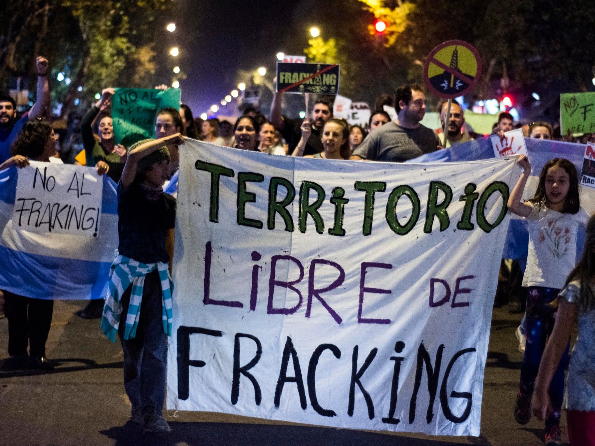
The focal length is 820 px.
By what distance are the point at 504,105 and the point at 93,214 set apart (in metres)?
16.1

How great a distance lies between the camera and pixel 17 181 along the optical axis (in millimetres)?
6923

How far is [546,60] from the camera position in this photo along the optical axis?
24.9m

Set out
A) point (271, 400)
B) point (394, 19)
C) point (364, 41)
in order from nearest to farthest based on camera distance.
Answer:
point (271, 400) < point (394, 19) < point (364, 41)

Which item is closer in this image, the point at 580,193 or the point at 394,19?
the point at 580,193

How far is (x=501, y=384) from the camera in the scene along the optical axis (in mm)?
6639

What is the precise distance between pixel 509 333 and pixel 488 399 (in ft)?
8.60

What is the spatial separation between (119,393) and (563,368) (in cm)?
310

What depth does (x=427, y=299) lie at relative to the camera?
5028 mm

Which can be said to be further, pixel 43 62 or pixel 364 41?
pixel 364 41

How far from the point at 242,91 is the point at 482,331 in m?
24.3

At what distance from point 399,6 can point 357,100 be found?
78.1ft

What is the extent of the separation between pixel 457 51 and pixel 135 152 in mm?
3579

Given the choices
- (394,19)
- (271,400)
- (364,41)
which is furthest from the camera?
(364,41)

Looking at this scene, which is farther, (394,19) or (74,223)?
(394,19)

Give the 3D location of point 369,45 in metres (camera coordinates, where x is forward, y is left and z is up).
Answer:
(44.14, -3.88, 9.57)

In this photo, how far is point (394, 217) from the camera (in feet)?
16.6

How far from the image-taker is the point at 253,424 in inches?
209

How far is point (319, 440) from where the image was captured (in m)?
5.10

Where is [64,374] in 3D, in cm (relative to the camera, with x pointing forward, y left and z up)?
(640, 182, -118)

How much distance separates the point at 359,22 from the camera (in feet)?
141

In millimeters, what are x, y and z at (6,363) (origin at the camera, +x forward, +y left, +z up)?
(6606, 2348, -1132)

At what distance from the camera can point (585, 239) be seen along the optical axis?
3.87m
